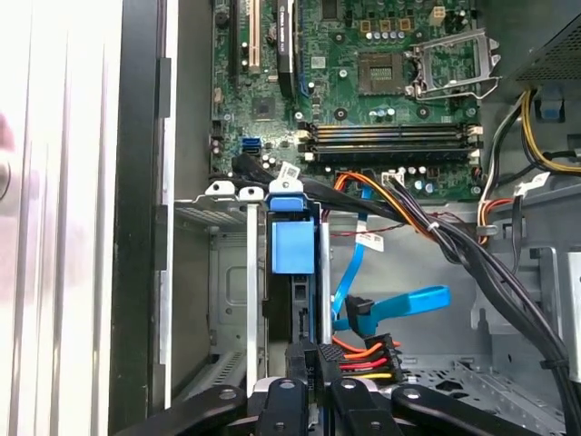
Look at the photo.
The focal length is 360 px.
1. Where along the depth axis is the point at [101, 18], counting from the camera?
37.6 centimeters
2. Checking: how far is the point at [230, 206] from my camera right now?
21.2 centimeters
3. the depth at the spot near [296, 304]?
18.5 centimeters
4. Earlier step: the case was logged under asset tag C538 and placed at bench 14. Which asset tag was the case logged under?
Asset tag C538
5. Is it the point at [84, 380] or the point at [133, 394] that's farther from the camera?
The point at [84, 380]
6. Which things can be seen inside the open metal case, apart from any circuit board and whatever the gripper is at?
Bundled black cables, coloured wires, flat blue cables, memory slots and a processor socket with its metal frame open can be seen.
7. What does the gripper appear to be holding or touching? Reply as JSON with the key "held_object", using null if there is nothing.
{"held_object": "blue and black upright part"}
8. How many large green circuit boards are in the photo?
There is one large green circuit board.
